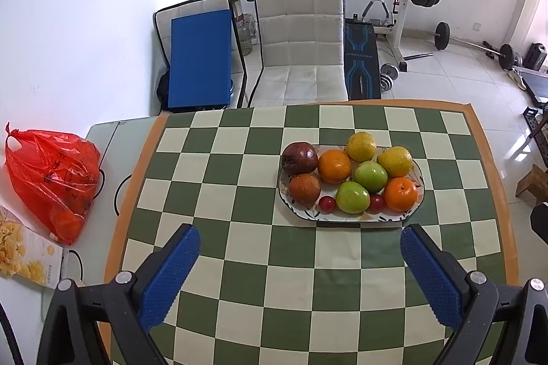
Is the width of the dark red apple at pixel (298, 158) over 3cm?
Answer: Yep.
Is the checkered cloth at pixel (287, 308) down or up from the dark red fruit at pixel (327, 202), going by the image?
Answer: Down.
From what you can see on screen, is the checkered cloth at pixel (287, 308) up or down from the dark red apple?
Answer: Down.
